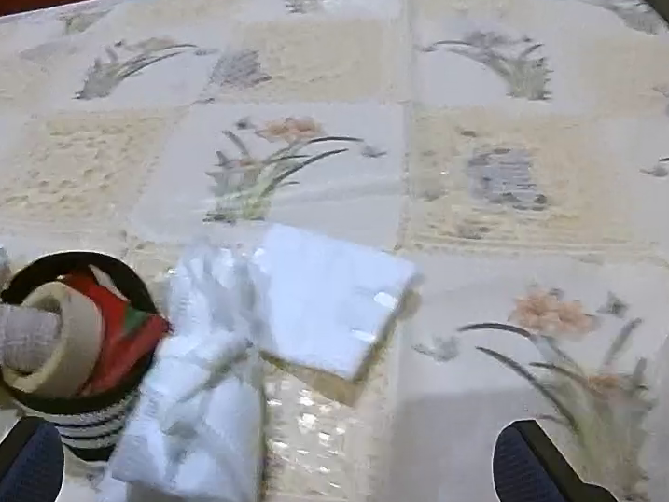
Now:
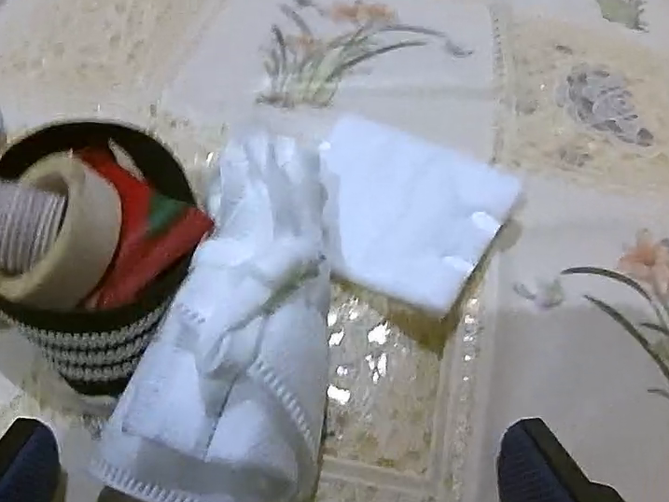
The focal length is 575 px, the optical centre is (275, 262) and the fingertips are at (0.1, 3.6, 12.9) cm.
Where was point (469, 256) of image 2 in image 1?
[373, 329]
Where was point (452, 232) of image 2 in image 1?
[358, 312]
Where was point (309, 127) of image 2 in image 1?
[246, 237]
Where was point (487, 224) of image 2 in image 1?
[388, 301]
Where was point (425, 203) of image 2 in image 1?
[334, 291]
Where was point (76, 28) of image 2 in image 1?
[55, 164]
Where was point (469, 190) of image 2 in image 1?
[369, 277]
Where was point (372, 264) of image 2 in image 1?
[295, 344]
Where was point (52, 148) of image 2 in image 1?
[46, 276]
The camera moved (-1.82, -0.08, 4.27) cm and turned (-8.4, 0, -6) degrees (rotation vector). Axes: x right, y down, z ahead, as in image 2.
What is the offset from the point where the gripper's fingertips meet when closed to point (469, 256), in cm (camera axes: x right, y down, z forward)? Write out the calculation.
In image 1: (373, 329)
Lens distortion: small
Without the rotation = (373, 329) rotated by (8.4, 0, 6) degrees = (369, 254)
Shift in x = 369 - 469 = -100 px
Pixels from centre = 369 - 275 = 94 px
Depth = (focal length * move right - pixels from centre * move ahead) / shift = (575 * (-1.82) - 94 * 4.27) / (-100) = (-1046.5 - 401.38) / (-100) = -1447.88 / (-100) = 14.5 cm
Right of the camera ~ 5.1 cm
Down from the camera ~ -0.2 cm
Offset = (right, down, depth) - fingertips = (5.1, -0.2, 14.5) - (0.1, 3.6, 12.9) = (5.0, -3.8, 1.6) cm
Between the fingers? no
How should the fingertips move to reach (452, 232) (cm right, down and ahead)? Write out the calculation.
In image 1: (358, 312)
Lens distortion: small
Without the rotation = (358, 312) rotated by (8.4, 0, 6) degrees = (356, 236)
Shift in x = 356 - 452 = -96 px
Pixels from centre = 356 - 275 = 81 px
Depth = (focal length * move right - pixels from centre * move ahead) / shift = (575 * (-1.82) - 81 * 4.27) / (-96) = (-1046.5 - 345.87) / (-96) = -1392.37 / (-96) = 14.5 cm
Right of the camera = (x - centre x) * depth / focal length = (452 - 275) * 14.5 / 575 = 4.5 cm
Down from the camera = (y - centre y) * depth / focal length = (232 - 262) * 14.5 / 575 = -0.8 cm
Offset = (right, down, depth) - fingertips = (4.5, -0.8, 14.5) - (0.1, 3.6, 12.9) = (4.4, -4.4, 1.6) cm
Between the fingers? no
